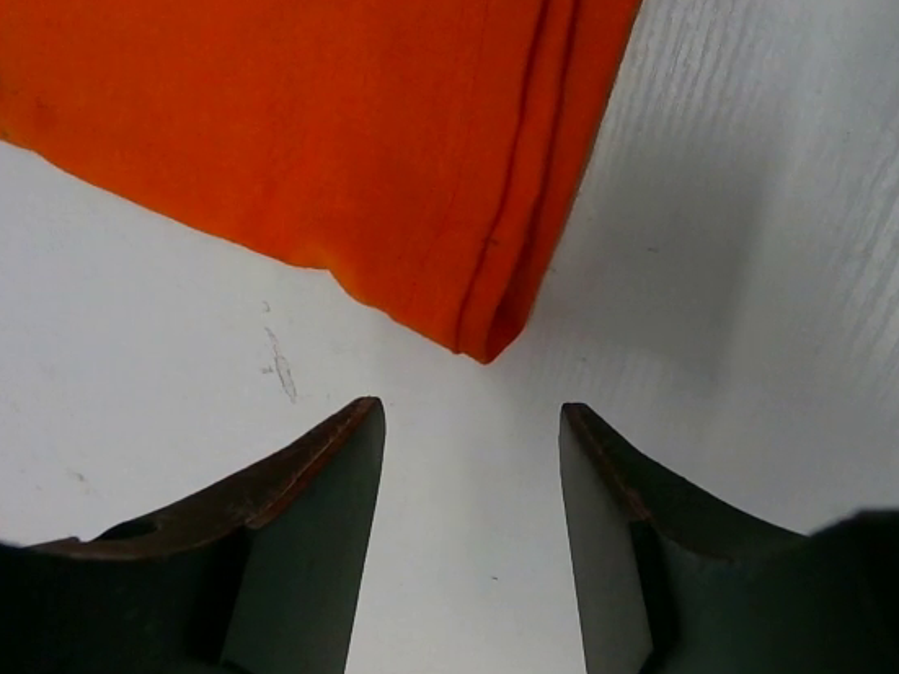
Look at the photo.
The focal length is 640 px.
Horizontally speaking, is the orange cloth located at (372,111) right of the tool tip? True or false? false
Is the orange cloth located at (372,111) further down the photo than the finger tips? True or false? false
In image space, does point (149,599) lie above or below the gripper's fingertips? below
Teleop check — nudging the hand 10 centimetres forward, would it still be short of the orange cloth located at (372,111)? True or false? false
